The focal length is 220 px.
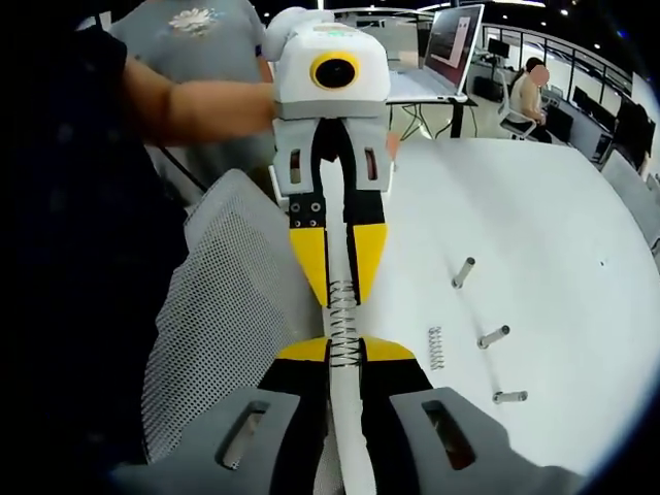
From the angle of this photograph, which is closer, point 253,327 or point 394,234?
point 253,327

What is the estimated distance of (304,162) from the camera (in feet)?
0.441

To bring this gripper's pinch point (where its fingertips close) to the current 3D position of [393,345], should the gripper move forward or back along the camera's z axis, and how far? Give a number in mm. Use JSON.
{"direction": "back", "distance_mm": 33}

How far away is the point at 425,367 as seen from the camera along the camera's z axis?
209 millimetres

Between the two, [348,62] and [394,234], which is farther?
[394,234]

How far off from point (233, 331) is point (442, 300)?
0.818 ft

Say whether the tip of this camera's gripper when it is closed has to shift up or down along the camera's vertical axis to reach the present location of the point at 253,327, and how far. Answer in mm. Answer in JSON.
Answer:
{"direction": "down", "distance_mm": 26}

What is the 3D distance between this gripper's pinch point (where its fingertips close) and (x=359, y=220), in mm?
77

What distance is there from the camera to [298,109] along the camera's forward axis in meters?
0.126

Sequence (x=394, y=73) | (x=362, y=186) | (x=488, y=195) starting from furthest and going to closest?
1. (x=394, y=73)
2. (x=488, y=195)
3. (x=362, y=186)

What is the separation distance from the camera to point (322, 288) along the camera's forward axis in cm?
12.5

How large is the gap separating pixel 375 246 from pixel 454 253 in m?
0.226

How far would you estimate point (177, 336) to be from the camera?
0.430ft

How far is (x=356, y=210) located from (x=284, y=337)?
187 mm

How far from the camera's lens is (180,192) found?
377 millimetres

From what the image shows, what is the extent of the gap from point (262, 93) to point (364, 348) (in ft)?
0.860

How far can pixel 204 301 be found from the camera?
0.538 ft

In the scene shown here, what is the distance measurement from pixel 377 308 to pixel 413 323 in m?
0.049

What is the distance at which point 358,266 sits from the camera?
0.421ft

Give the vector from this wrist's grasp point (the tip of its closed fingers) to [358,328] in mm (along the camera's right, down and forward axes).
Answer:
(20, 44, 130)

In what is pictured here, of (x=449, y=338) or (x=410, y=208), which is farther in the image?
(x=410, y=208)

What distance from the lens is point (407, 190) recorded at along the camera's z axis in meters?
0.398

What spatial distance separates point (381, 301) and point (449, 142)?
0.489 m

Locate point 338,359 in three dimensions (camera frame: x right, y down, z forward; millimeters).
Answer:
(0, 65, 111)

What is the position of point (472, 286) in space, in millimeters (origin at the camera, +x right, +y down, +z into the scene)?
(187, 60, 259)

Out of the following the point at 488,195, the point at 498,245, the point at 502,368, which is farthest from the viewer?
the point at 488,195

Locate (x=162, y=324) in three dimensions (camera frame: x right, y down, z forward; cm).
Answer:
(-13.9, 6.4, 12.1)
